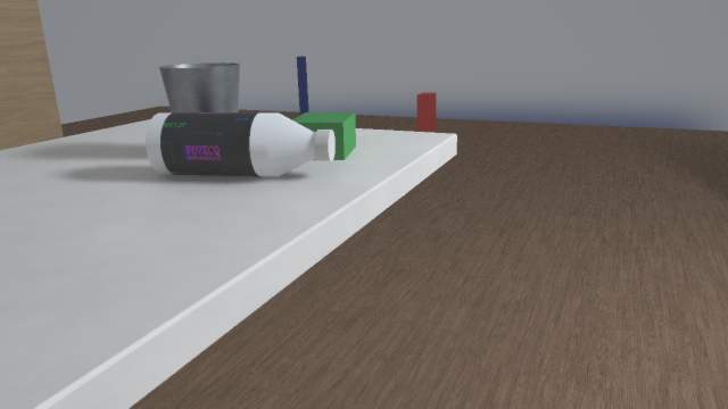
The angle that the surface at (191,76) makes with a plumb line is 7°.
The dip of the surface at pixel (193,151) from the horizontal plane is 88°.
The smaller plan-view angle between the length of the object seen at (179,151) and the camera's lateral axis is 10°.
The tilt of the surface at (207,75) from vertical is 7°.
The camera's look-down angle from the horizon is 18°.
